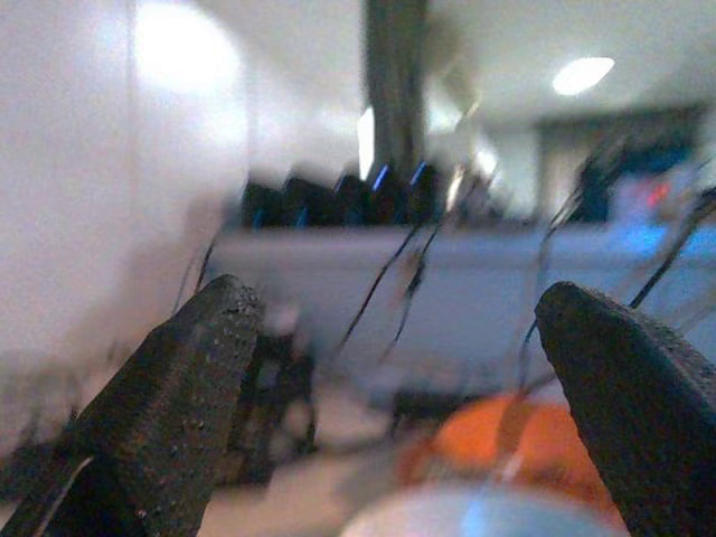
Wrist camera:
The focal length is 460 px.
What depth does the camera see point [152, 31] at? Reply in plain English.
26.5 in.
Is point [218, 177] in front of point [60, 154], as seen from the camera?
no
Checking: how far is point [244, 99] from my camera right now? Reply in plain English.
It's 33.4 in away.
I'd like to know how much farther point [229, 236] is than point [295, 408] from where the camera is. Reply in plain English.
by 7.7 in
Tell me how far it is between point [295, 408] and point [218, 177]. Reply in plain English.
They're about 17.7 in apart.
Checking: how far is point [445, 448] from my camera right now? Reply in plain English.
Looks like 14.5 in.
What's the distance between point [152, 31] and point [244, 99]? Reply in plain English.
It's about 7.9 in.
